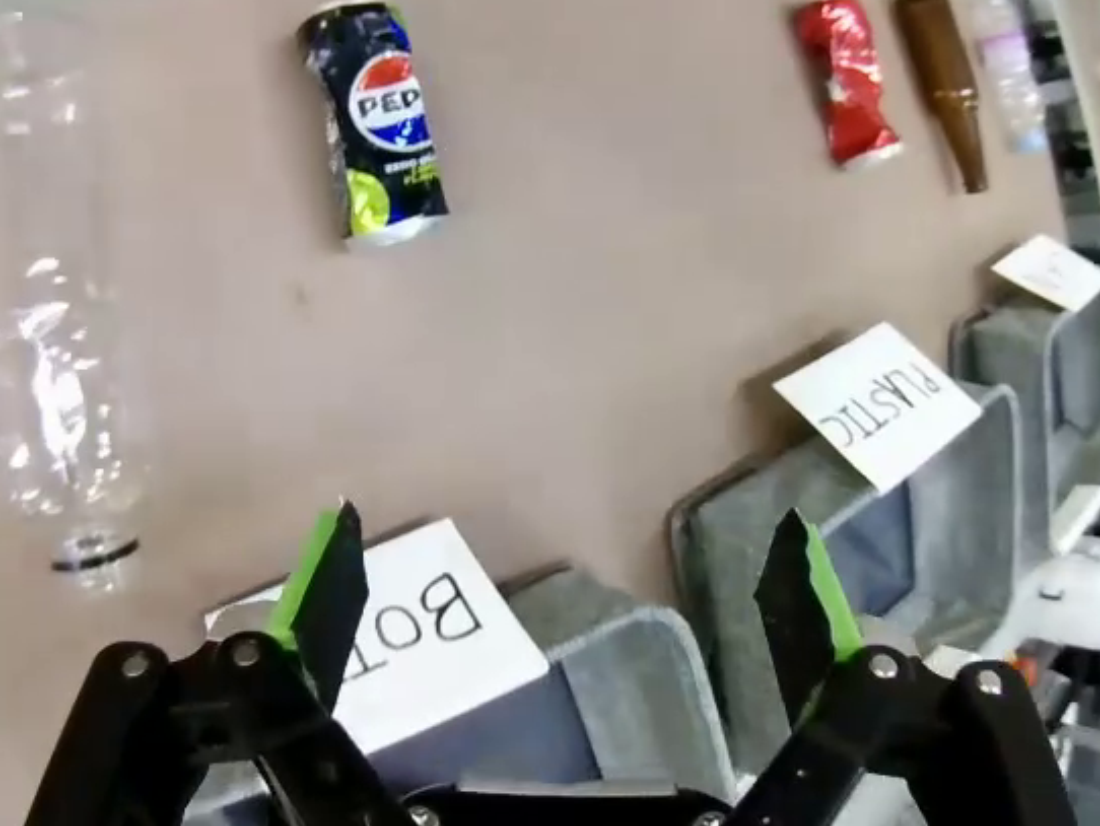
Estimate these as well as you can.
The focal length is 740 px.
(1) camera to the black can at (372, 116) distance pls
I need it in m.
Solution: Estimated at 0.311 metres.
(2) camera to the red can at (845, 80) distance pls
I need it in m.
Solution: Estimated at 0.471 metres.
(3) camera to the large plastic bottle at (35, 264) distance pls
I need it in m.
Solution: Estimated at 0.287 metres.
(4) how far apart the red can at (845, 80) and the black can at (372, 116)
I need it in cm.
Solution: Around 35.7 centimetres.
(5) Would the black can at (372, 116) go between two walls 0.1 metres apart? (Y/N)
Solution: Y.
